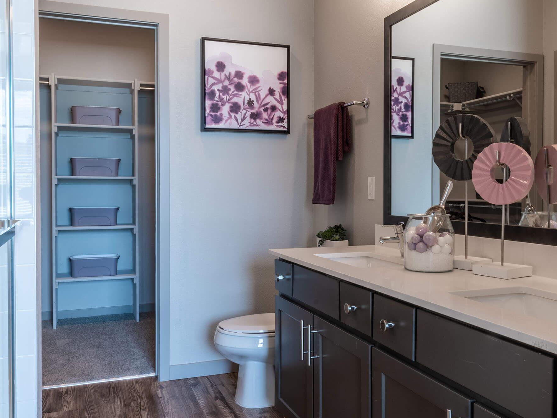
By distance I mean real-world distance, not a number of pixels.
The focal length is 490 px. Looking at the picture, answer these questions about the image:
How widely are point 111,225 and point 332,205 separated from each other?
1957 mm

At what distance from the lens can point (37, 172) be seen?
180cm

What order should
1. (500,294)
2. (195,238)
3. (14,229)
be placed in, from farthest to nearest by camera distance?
(195,238) > (14,229) > (500,294)

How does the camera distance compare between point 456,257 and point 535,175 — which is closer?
point 535,175

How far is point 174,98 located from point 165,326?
1305mm

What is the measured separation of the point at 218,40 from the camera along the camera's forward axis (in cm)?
288

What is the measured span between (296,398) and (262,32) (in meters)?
2.11

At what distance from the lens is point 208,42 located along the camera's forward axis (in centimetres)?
287

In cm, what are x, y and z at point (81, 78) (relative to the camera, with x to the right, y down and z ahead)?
(-151, -100, 382)

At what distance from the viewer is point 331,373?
1.68 m

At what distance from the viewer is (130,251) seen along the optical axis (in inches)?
169

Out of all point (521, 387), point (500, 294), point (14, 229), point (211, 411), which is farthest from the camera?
point (211, 411)

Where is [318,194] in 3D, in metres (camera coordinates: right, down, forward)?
(0.22, -0.08, 2.71)

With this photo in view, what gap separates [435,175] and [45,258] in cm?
333

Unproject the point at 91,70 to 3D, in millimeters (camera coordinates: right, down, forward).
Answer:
(-1538, -1146, 4109)

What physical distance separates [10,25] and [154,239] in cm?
284

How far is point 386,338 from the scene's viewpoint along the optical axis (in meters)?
1.34

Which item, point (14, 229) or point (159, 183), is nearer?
point (14, 229)

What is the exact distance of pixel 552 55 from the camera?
1387 millimetres

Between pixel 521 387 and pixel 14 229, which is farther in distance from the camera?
pixel 14 229

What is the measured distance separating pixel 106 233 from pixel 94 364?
137cm

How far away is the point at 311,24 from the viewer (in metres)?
3.13

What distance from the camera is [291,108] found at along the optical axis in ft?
10.1
